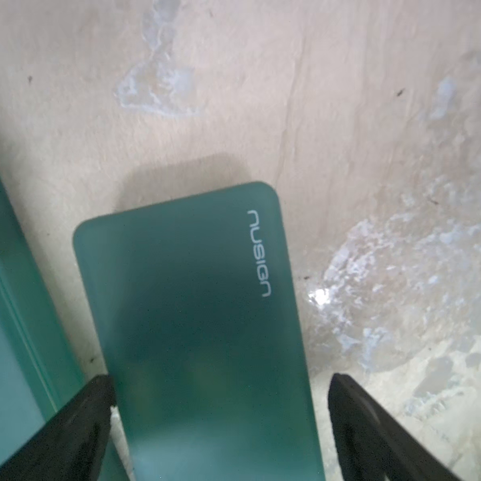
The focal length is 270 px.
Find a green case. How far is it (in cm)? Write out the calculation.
Location: (187, 271)
Endpoints: (106, 363), (300, 329)
Size in pixels = √((300 − 106)² + (363 − 329)²) = 197 px
Actual size ≈ 6.8 cm
Distance = focal length × actual size / size in pixels = 270 × 6.8 / 197 = 9.3 cm
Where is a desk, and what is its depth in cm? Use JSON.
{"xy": [425, 124], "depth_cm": 11.0}
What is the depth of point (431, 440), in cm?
12.9
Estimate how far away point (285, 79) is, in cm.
10.6
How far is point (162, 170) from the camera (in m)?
0.110
